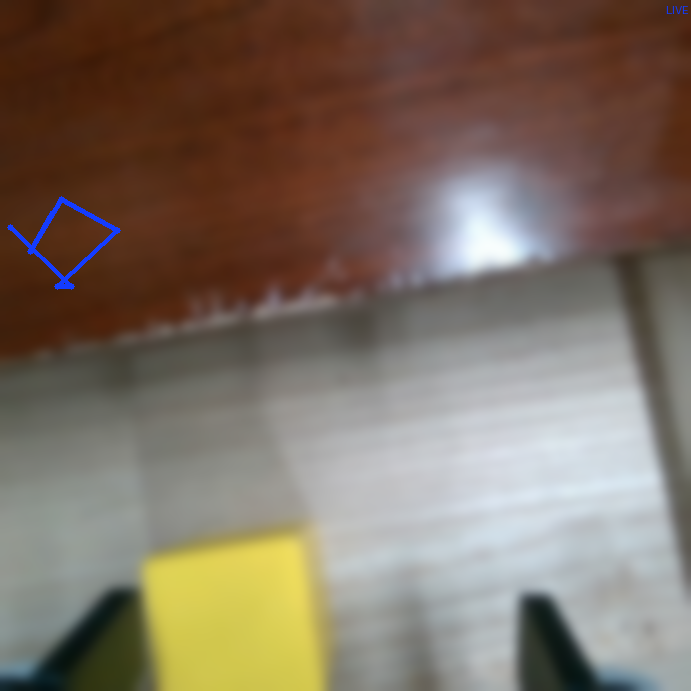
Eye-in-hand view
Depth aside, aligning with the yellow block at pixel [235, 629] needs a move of 32 millimeters to the left and 18 millimeters down.
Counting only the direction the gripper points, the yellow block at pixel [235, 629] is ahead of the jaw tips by 23 millimeters.
